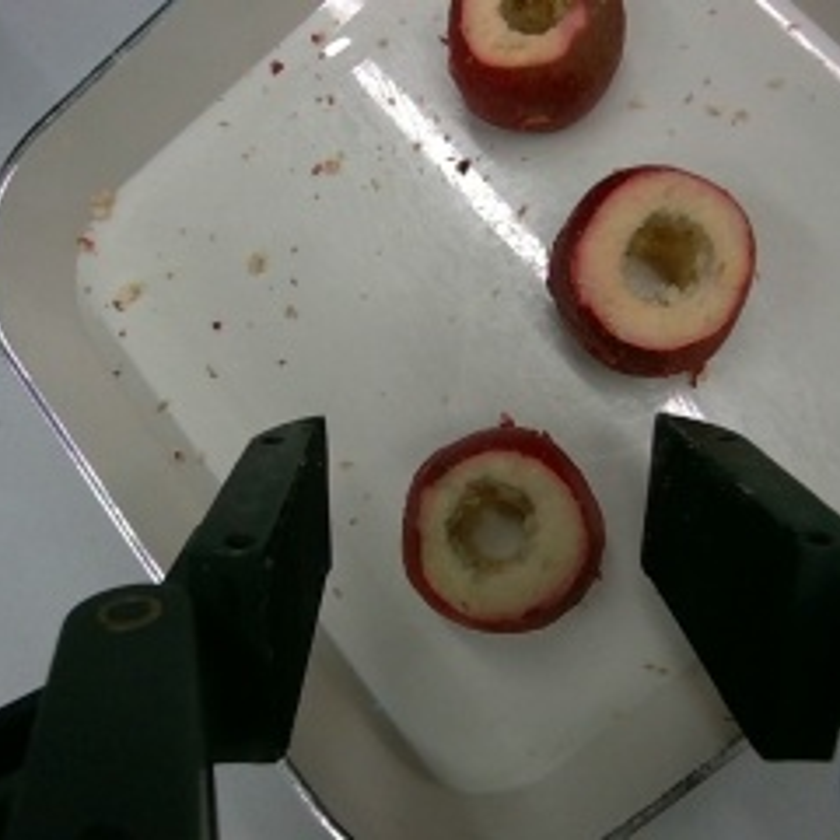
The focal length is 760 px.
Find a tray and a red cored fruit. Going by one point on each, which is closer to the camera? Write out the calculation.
Tray: pixel (271, 229), depth ≈ 14.2 cm
Red cored fruit: pixel (502, 516), depth ≈ 11.3 cm
Compare the depths: 11.3 < 14.2
Closer to the camera: red cored fruit
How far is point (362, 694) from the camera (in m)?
0.130
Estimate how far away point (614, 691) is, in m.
0.122
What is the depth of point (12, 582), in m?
0.148
